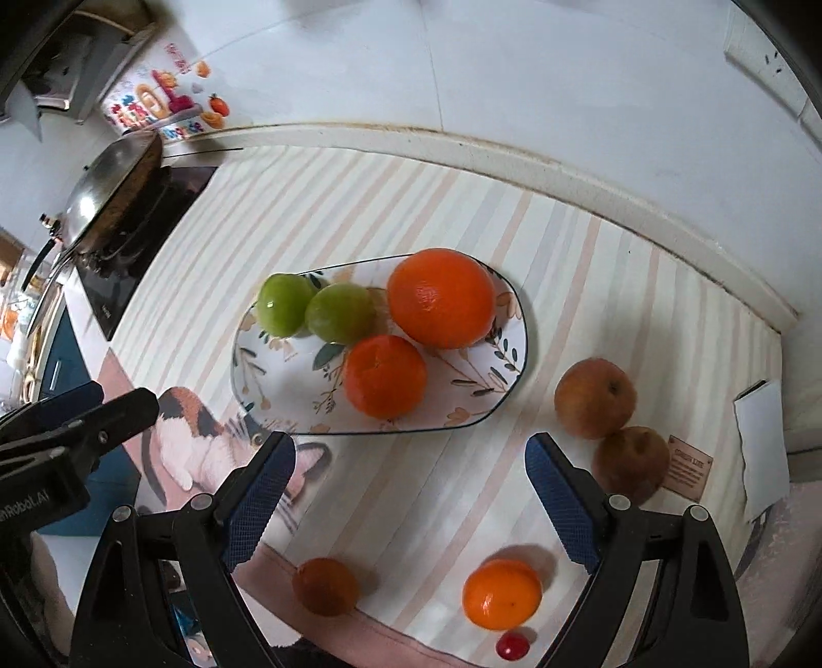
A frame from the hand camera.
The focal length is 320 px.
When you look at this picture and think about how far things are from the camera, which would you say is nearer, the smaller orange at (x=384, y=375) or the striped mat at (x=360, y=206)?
The smaller orange
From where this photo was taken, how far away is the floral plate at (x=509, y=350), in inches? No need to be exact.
~10 inches
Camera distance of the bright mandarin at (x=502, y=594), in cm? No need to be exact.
~17 centimetres
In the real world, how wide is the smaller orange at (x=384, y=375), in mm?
~64 millimetres
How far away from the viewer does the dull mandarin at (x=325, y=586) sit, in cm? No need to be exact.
~19 centimetres
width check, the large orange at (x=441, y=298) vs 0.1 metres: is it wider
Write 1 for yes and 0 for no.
0
